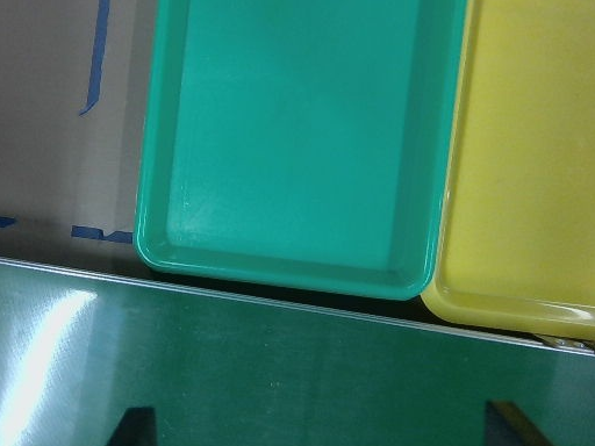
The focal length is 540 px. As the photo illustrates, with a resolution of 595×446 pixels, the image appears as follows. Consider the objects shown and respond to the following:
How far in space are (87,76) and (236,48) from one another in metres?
0.13

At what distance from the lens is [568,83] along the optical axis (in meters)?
0.47

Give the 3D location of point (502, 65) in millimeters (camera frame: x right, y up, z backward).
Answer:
(176, 136, -472)

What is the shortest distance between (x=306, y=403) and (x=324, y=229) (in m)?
0.15

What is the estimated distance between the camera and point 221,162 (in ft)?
1.54

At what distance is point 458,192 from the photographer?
477mm

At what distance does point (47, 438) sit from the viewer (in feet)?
1.34

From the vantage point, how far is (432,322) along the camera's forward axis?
47.8 centimetres

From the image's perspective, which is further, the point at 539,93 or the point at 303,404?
the point at 539,93

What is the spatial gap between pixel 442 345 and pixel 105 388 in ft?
0.85

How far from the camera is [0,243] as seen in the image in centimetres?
47.1

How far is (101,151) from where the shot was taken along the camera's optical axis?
0.47 metres

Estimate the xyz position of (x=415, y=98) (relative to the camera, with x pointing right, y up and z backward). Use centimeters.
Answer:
(10.1, 10.7, -46.8)

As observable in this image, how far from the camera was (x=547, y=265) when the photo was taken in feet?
1.58

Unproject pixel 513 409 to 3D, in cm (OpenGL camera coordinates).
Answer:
(5.4, -4.7, -13.9)

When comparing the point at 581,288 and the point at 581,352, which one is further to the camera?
the point at 581,288

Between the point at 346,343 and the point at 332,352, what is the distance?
1.3 centimetres

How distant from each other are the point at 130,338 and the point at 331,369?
15.5cm

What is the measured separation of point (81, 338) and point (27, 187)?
15.4 centimetres

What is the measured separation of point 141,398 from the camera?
0.41 m
